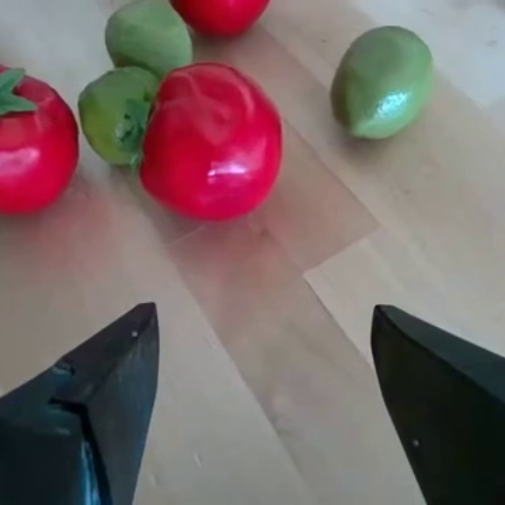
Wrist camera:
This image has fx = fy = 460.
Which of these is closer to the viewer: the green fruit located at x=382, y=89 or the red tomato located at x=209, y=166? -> The red tomato is nearer the lens.
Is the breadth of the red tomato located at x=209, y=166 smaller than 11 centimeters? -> yes
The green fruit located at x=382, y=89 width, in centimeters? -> Roughly 4.5 centimeters.
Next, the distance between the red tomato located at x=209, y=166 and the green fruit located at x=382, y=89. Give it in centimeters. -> The distance is about 9.8 centimeters.
